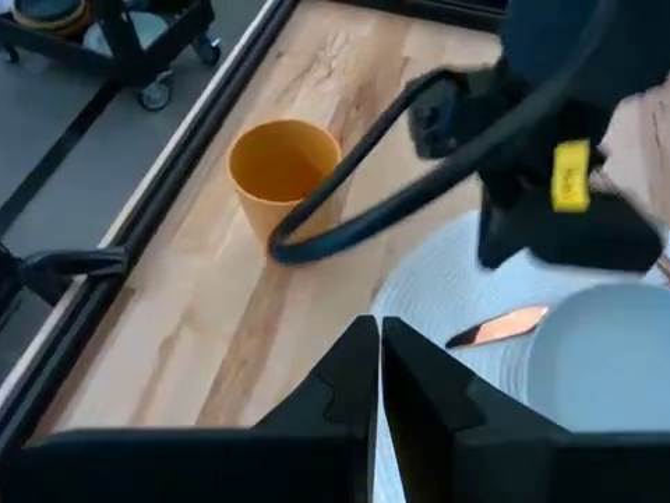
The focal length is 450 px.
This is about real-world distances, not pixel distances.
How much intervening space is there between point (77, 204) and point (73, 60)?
479mm

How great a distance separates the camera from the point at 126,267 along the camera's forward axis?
1.226ft

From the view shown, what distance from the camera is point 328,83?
0.51m

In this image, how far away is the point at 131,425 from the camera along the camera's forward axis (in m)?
0.32

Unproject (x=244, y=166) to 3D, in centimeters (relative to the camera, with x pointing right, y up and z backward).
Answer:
(-6.5, 6.1, -32.7)

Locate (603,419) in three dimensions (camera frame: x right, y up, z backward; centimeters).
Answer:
(19.3, -12.1, -31.8)

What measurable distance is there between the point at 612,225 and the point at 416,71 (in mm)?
378

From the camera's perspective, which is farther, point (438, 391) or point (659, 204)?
point (659, 204)

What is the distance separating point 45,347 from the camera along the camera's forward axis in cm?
32.9

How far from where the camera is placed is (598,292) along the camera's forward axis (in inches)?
14.48

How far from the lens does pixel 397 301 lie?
370 mm

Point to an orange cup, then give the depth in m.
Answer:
(282, 176), 0.358 m

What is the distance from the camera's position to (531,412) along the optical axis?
62 millimetres

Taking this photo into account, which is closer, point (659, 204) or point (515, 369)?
point (515, 369)

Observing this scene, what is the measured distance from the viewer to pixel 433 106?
226mm

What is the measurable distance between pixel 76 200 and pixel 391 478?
4.578ft

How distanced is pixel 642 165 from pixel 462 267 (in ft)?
0.76
